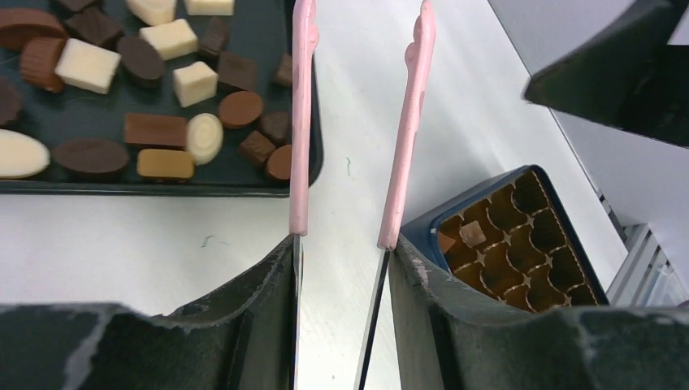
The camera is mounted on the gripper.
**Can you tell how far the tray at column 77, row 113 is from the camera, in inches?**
8.8

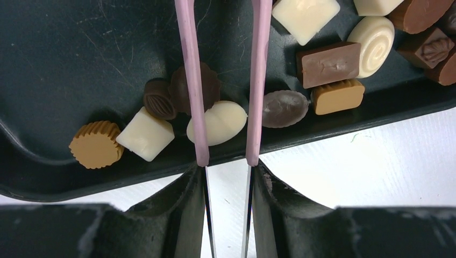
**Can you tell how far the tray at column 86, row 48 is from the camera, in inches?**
5.1

